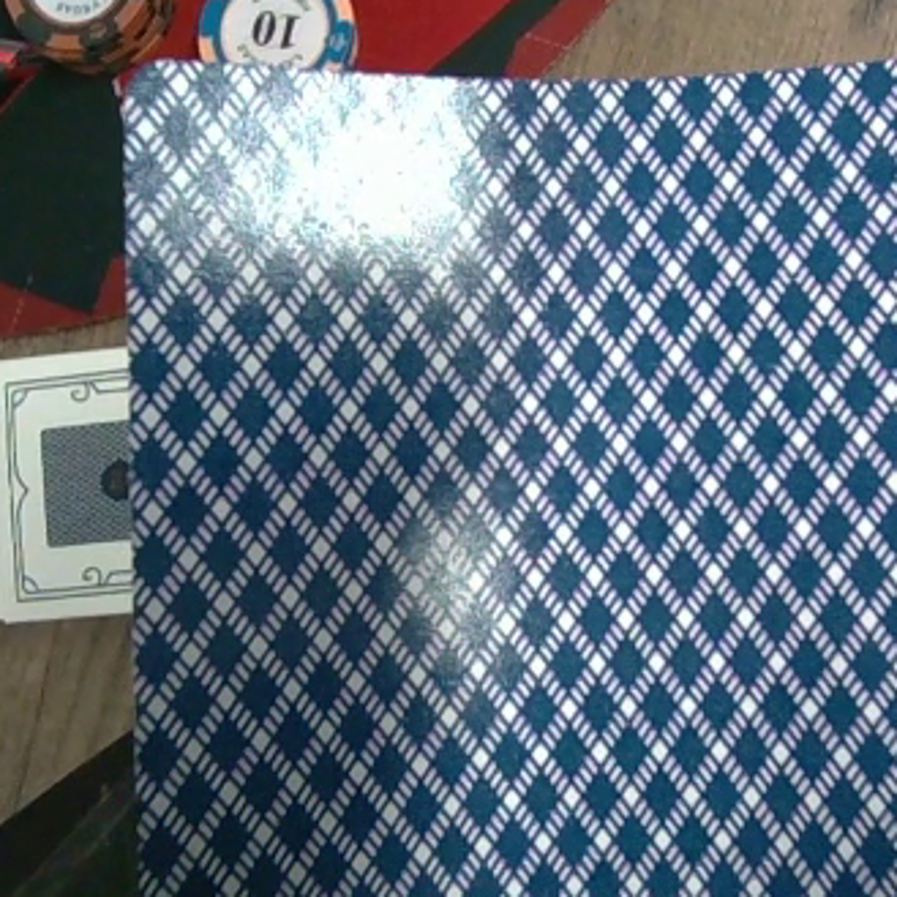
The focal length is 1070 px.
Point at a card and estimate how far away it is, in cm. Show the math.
Pixel: (55, 440)
Edges: (53, 357), (59, 618)
Span in the image = sqrt((59 - 53)**2 + (618 - 357)**2) = 261 px
Physical span ~ 6.3 cm
Distance = focal length * physical span / span in the image = 1070 * 6.3 / 261 = 25.8 cm
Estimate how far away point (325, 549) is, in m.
0.070
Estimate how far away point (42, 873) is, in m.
0.061
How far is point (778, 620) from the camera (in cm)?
7.1
